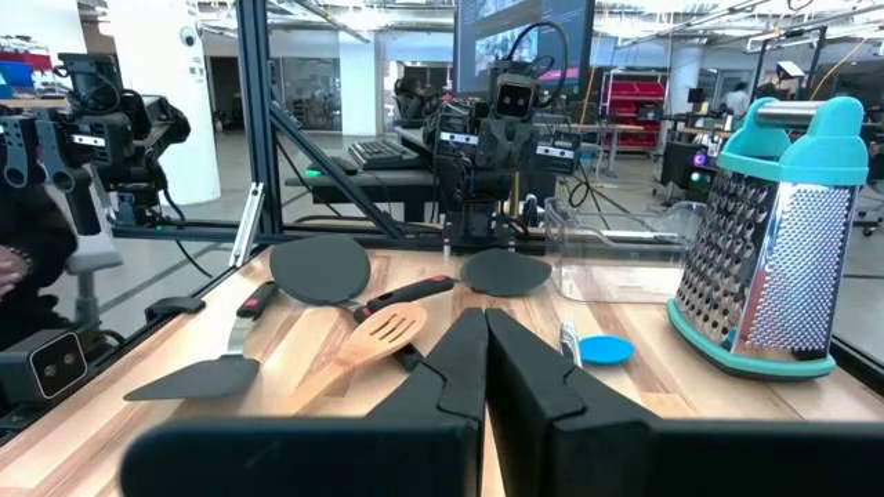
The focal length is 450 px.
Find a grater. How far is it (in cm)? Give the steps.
Location: (750, 309)
Opposite edges: (744, 374), (789, 103)
Apparent size = √((789 - 744)² + (374 - 103)²) = 275 px
Physical size ≈ 25.7 cm
Depth = focal length · physical size / apparent size = 450 · 25.7 / 275 = 42.1 cm
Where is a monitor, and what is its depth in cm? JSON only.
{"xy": [489, 20], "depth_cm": 120.6}
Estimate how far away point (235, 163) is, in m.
4.615
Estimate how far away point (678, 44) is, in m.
4.724
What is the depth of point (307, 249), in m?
0.597
